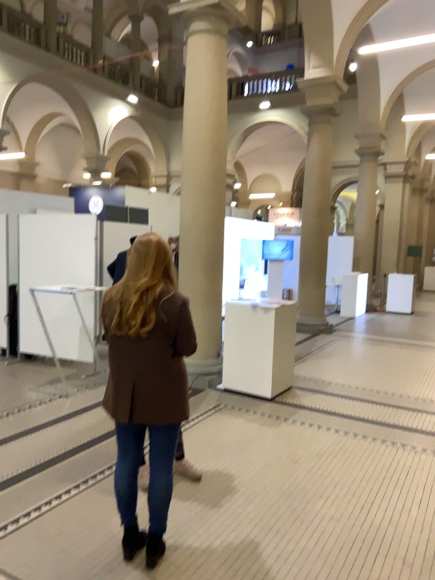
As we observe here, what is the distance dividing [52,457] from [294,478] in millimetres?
1766

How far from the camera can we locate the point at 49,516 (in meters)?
2.81

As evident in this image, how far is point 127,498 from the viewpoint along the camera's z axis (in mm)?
2445

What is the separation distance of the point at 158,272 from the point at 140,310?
0.21 meters

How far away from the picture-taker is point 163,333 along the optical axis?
7.46 feet

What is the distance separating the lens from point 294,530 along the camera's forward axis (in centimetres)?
277

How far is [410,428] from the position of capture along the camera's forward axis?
14.3 ft

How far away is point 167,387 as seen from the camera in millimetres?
2334

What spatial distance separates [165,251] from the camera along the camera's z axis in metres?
2.37

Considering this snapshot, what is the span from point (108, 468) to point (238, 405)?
1.73 metres

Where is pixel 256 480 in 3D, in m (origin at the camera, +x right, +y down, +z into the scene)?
(0.26, 1.33, 3.34)

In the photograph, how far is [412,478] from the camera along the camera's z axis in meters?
3.45

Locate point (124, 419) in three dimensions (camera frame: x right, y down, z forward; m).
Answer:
(-0.45, 0.63, 2.34)

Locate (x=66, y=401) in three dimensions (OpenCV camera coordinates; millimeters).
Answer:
(-1573, 1161, 4980)

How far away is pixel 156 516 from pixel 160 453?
327 millimetres

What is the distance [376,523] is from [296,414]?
1798 millimetres

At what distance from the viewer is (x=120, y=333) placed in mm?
2307

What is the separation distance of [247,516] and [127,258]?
171 cm
